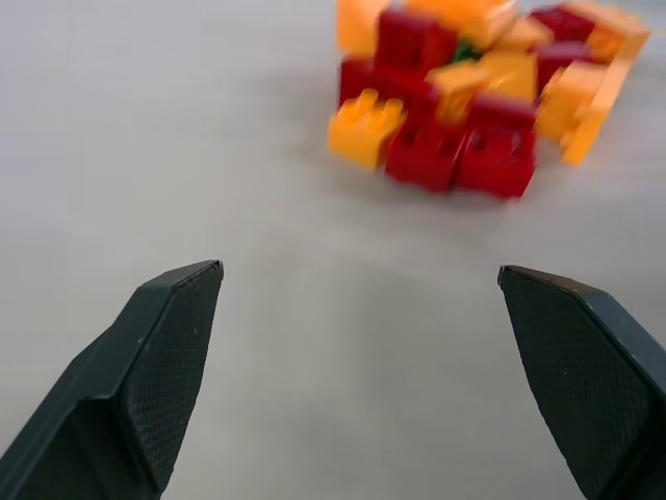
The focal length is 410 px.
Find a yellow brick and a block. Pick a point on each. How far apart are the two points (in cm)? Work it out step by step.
Yellow brick: pixel (459, 80), depth ≈ 19.0 cm
Block: pixel (361, 129), depth ≈ 18.9 cm
Gap in the image plane ≈ 5.2 cm
Depth gap = 19.0 − 18.9 = 0.1 cm
Total distance = √(gap in the image plane² + depth gap²) = √(5.2² + 0.1²) = 5.2 cm
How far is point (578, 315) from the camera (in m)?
0.071
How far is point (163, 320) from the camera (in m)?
0.067
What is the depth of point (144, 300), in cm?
7.1
